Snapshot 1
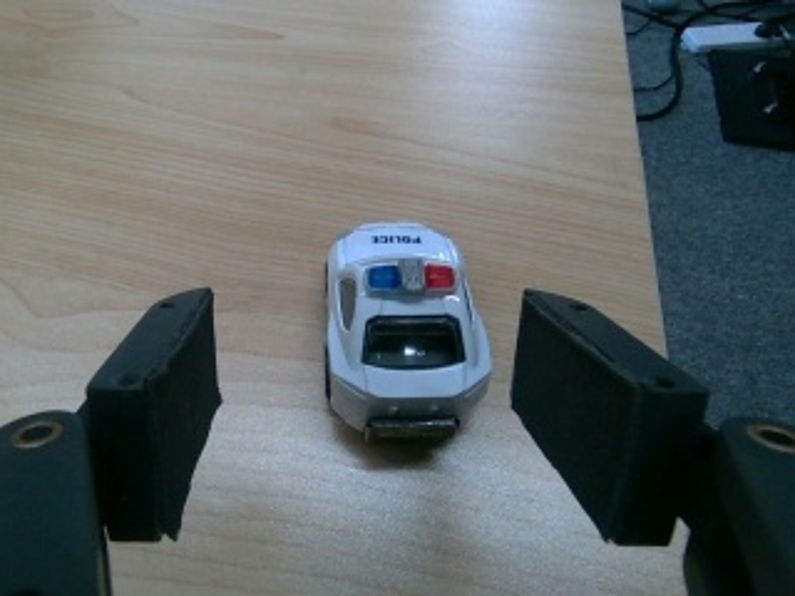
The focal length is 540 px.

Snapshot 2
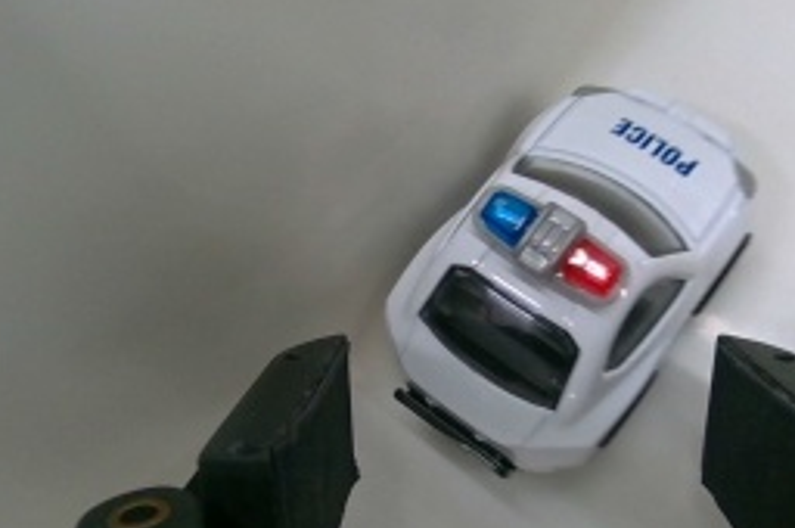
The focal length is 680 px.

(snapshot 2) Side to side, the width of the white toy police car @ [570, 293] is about 1.5 inches.
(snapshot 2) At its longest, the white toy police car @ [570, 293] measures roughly 2.5 inches.
